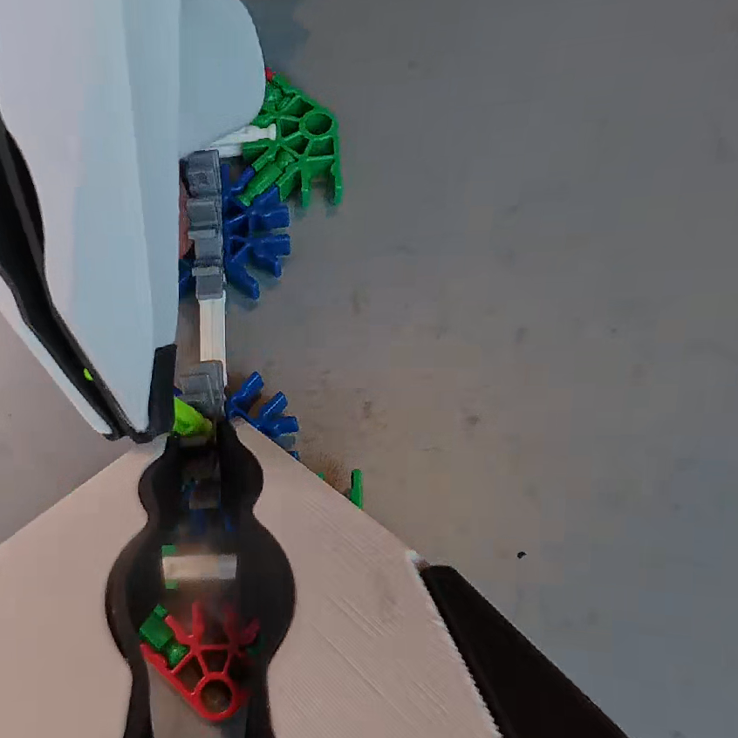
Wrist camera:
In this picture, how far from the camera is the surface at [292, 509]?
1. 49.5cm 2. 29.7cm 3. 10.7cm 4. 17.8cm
3.
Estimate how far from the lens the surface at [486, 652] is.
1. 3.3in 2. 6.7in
1.
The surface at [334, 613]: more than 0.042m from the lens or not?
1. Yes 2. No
1.
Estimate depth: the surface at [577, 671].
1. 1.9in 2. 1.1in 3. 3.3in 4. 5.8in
4.
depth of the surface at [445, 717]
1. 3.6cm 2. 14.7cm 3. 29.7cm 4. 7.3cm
4.
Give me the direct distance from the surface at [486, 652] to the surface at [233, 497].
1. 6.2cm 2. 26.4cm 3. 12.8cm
1.
